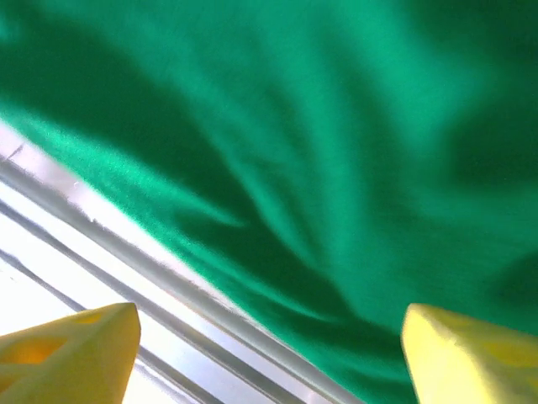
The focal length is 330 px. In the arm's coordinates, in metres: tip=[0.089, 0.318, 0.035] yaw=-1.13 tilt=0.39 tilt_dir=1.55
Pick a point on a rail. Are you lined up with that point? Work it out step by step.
Rail: pixel (126, 252)
Going straight down, the gripper lands at: (298, 274)
Offset right in the picture ≈ -0.080 m
Offset up in the picture ≈ -0.006 m, after correcting for the viewing angle (in raw pixels, the point is above the landing spot)
Picture right, in the arm's axes = (cos(yaw), sin(yaw)) = (cos(-1.13), sin(-1.13)) = (0.427, -0.904)
Picture up, in the arm's axes = (-sin(yaw), cos(yaw)) = (0.904, 0.427)
Move = offset right × picture right + offset up × picture up = -0.080 × (0.427, -0.904) + (-0.006) × (0.904, 0.427) = (-0.040, 0.070) m
New position = tip + move = (0.089, 0.318) + (-0.040, 0.070) = (0.049, 0.388) m
Length of the move = √((-0.040)² + 0.070²) = 0.081 m
Lined up (within 0.02 m)? 0.081 ≥ 0.02, so no
